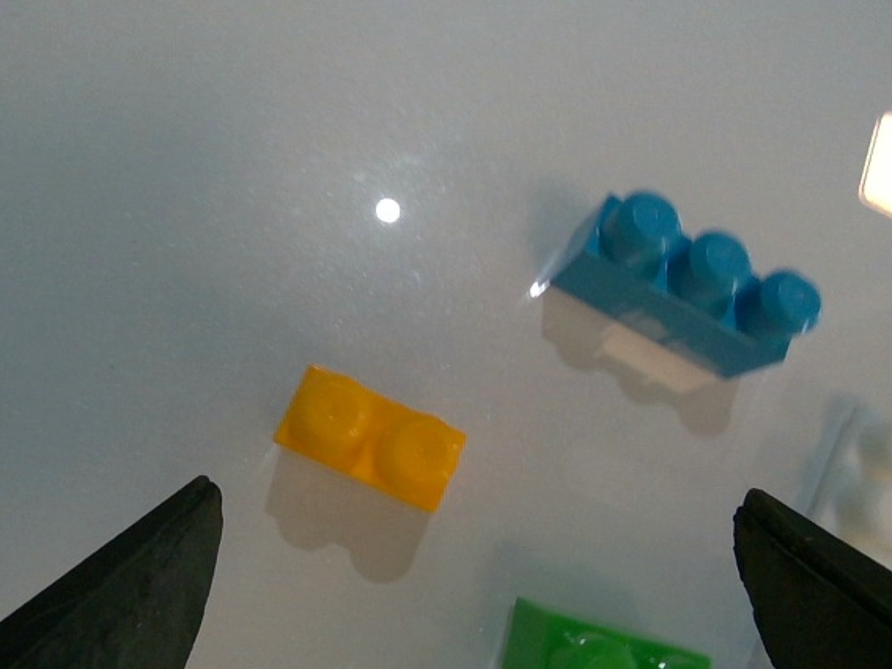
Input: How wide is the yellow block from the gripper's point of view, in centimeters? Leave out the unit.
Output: 2.9
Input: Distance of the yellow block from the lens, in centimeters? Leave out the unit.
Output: 20.0
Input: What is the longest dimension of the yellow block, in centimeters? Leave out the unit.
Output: 5.7
